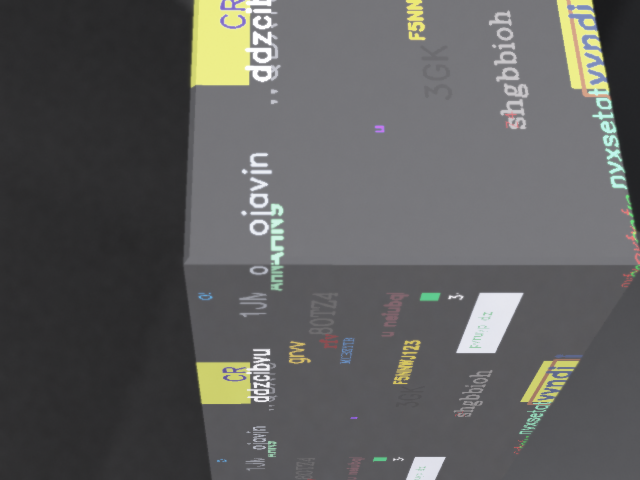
Operator: quick q: the point at (203, 375) under 400 millimeters from the cam? Write 1 for yes and 0 for no.
Robot: 1
Operator: which is deeper the point at (379, 128) or the point at (180, 173)
Robot: The point at (180, 173)
Operator: Tell me which of the point at (387, 301) and the point at (604, 24) is more distant from the lens.
Robot: The point at (604, 24)
Operator: How far away from the viewer does the point at (23, 0) sit?
Robot: 512 millimeters
Operator: how far is the point at (387, 301) from the point at (369, 216) in real life
Robot: 14 millimeters
Operator: What's the z-distance of the point at (369, 216) from the camera?
Robot: 146 millimeters
Operator: Could you work out the distance between the point at (604, 24) and the point at (379, 128)?
Robot: 259 millimeters
